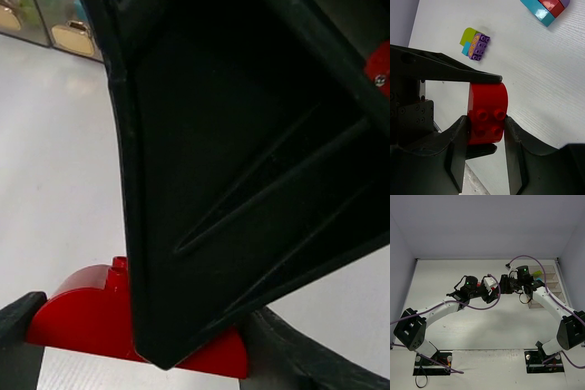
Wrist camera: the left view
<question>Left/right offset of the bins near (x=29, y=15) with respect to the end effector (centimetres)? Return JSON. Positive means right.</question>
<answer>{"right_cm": -10.6}</answer>
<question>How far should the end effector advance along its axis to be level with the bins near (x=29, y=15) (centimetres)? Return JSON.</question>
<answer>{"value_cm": 32.8}</answer>
